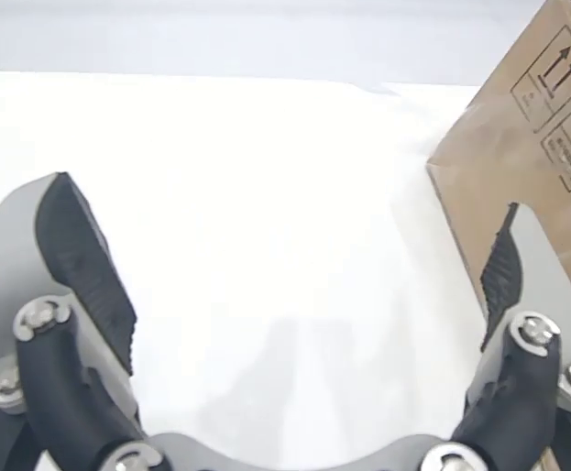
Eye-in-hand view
### Tell me how far into the scene the point at (324, 7) sits, measured from the camera.
[A] 55.2 inches
[B] 95.1 inches
A

### Tell me how far into the scene the point at (243, 380) sits, measured from the camera.
[A] 46.0 inches
[B] 16.5 inches
[C] 27.6 inches
[D] 9.9 inches
D

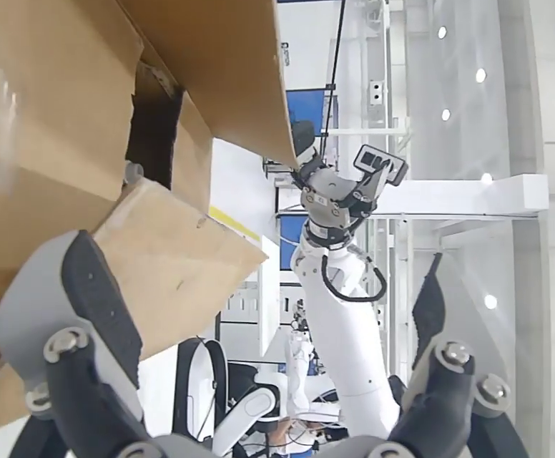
### Tell me how far into the scene the point at (524, 408) sits, measured from the camera.
[A] 1061.5 inches
[B] 496.0 inches
[C] 2271.8 inches
[D] 231.8 inches
D

### Tell me how far into the scene the point at (491, 29) sits, measured from the camera.
[A] 494.3 inches
[B] 238.8 inches
B

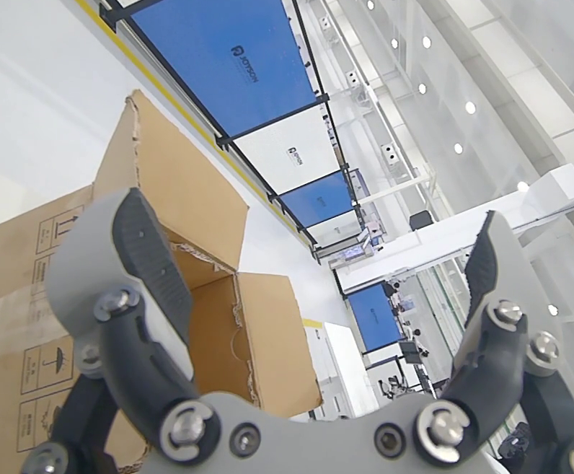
### Tell me how far into the scene the point at (486, 79) sits, measured from the camera.
[A] 247.5 inches
[B] 132.1 inches
A

### Tell me how far into the scene the point at (19, 317) sits, measured from the camera.
[A] 20.4 inches
[B] 6.7 inches
[C] 3.9 inches
[D] 11.7 inches
D

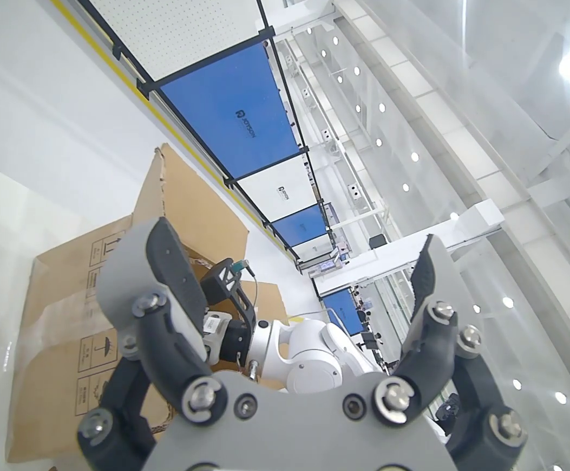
### Tell me how far into the scene the point at (45, 60) sits, measured from the camera.
[A] 48.3 inches
[B] 71.0 inches
[C] 32.8 inches
A

### Tell me how far into the scene the point at (121, 58) sits, measured from the camera.
[A] 802.8 inches
[B] 365.3 inches
[C] 166.3 inches
[D] 75.7 inches
D

